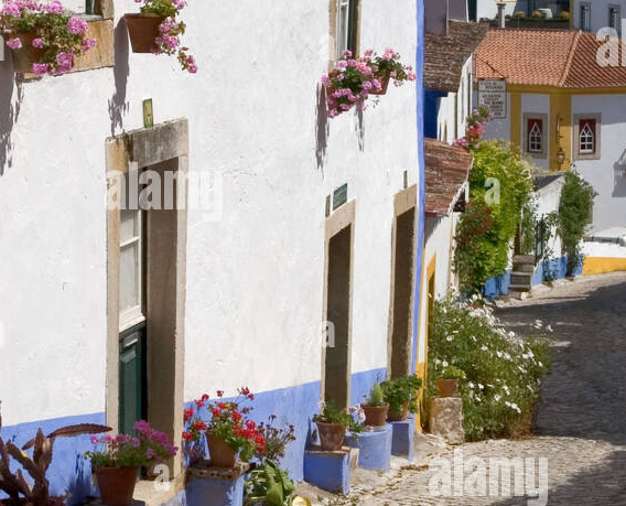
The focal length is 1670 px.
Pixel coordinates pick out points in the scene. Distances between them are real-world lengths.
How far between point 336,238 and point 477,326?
611 centimetres

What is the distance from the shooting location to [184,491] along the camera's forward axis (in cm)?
1145

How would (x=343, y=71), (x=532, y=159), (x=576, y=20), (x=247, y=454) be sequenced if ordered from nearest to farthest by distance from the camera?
(x=247, y=454) < (x=343, y=71) < (x=532, y=159) < (x=576, y=20)

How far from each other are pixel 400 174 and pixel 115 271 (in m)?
7.98

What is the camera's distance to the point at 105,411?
10.1m

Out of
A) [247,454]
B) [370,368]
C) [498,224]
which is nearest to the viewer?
[247,454]

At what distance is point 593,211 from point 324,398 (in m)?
44.2

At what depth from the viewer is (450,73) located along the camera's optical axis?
26.4m

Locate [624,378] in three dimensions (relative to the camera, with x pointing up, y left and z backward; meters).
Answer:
(-1.79, -4.42, -24.30)

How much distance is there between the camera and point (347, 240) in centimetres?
1561

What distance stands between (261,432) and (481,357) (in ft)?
28.6

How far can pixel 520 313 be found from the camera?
34.0 meters

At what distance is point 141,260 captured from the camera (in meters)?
11.0

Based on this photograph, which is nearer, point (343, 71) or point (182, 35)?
point (182, 35)

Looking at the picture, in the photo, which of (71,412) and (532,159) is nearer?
(71,412)

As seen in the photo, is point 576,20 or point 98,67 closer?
point 98,67

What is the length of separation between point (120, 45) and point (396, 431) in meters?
7.64

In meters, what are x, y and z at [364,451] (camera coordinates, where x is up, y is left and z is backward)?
(-1.86, -0.48, -15.80)

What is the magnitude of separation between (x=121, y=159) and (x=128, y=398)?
1.74 m

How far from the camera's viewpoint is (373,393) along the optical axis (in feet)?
53.7

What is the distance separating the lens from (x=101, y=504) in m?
9.71

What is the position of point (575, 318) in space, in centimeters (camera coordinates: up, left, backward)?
(-124, -501, -3256)

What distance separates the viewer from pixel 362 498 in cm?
1417
